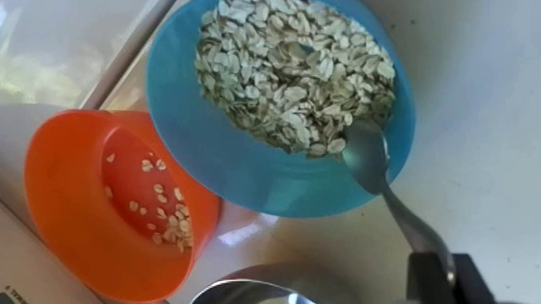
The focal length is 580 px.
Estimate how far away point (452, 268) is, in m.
0.16
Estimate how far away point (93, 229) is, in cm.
38.1
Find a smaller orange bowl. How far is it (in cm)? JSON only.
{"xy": [105, 178], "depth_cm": 38.2}
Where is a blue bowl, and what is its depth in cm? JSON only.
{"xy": [284, 185], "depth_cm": 29.3}
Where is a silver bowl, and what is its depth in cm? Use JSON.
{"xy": [267, 301], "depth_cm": 35.0}
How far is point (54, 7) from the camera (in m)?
0.34
